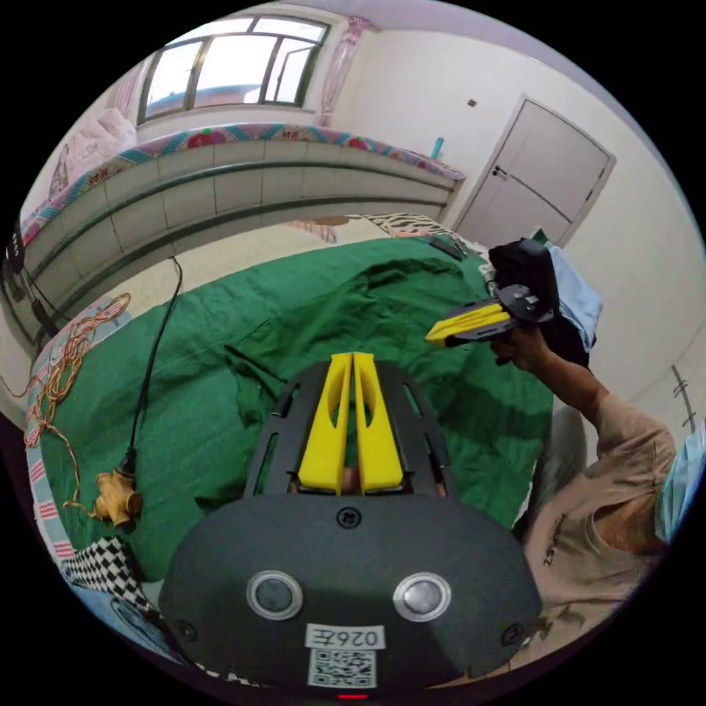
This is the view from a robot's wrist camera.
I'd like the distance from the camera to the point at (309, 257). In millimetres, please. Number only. 486
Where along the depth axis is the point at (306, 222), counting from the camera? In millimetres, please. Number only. 627
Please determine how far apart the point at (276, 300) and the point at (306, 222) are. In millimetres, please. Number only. 438
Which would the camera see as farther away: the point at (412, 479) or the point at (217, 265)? point at (217, 265)
